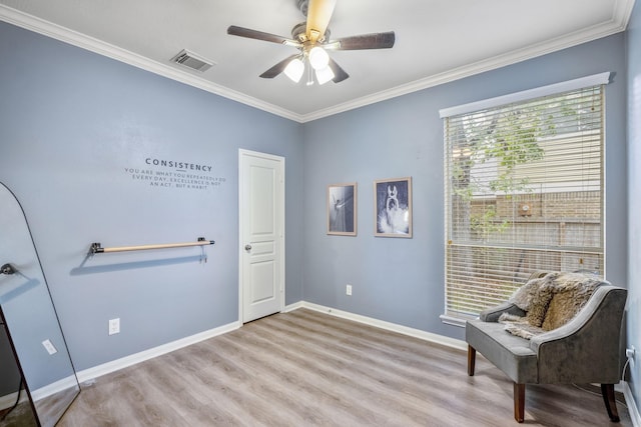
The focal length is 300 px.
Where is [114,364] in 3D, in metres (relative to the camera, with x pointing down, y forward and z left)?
(1.31, 2.62, 1.78)

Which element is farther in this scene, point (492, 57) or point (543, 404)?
point (492, 57)

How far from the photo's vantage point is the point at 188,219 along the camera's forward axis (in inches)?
124

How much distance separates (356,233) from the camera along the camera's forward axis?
3.86m

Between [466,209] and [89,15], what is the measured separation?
3527 mm

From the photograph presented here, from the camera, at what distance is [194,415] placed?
203cm

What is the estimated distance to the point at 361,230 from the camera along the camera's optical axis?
3824 mm

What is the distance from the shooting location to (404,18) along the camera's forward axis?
7.32ft

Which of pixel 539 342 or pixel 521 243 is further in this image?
pixel 521 243

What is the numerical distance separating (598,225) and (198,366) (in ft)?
11.4

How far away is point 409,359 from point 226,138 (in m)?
3.01

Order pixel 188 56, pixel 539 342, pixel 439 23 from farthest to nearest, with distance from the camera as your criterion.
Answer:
1. pixel 188 56
2. pixel 439 23
3. pixel 539 342

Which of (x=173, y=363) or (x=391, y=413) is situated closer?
(x=391, y=413)

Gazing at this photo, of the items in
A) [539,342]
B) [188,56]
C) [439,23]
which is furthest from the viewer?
[188,56]

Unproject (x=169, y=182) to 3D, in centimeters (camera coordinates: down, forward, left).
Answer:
(-31, 301, 150)

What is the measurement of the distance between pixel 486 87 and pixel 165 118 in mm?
3131

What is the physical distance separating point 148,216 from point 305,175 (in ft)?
7.31

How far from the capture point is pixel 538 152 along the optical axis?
8.56 feet

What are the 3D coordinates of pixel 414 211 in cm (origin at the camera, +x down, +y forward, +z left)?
(-2, 335, -104)

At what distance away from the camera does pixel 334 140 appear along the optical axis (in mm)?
4117

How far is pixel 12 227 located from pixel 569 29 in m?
4.37

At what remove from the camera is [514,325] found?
2275 mm

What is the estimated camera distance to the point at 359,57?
2764mm
